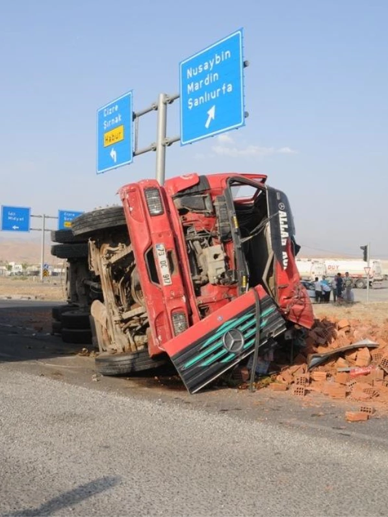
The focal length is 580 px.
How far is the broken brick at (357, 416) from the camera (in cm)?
609.8
